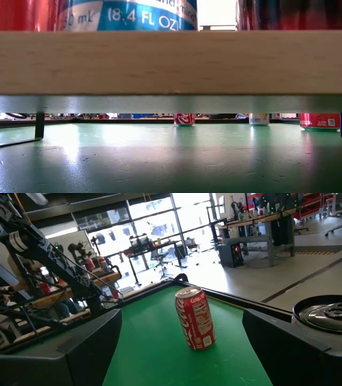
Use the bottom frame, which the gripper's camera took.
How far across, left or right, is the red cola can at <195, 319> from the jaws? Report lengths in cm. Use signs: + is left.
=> -3.6
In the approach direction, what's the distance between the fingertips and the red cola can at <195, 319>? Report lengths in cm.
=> 18.9
